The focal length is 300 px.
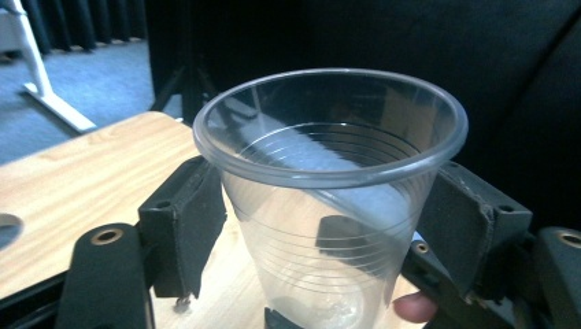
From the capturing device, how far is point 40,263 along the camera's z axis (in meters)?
0.25

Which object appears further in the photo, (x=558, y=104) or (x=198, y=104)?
(x=198, y=104)

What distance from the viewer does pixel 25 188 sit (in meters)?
0.31

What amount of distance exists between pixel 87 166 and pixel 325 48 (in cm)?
93.1

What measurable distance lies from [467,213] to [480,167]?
99.7 cm

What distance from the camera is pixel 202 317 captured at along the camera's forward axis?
243mm

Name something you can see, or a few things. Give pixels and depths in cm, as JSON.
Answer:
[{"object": "cup", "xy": [329, 199], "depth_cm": 6.5}]

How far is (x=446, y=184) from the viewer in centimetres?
8.4

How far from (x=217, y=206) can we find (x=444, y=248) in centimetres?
6.9

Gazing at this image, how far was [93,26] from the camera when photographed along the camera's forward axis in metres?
1.87

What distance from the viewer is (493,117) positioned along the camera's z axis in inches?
33.22

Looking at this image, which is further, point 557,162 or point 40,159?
point 557,162

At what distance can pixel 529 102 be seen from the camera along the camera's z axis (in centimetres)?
78.2

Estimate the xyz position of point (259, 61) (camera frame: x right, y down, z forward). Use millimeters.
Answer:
(-135, -454, 1298)

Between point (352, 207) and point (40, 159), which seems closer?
point (352, 207)

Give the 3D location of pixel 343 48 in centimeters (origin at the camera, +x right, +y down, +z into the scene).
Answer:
(18.6, -41.0, 104.8)

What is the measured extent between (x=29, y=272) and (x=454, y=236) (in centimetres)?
31.5

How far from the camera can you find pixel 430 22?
0.86 meters
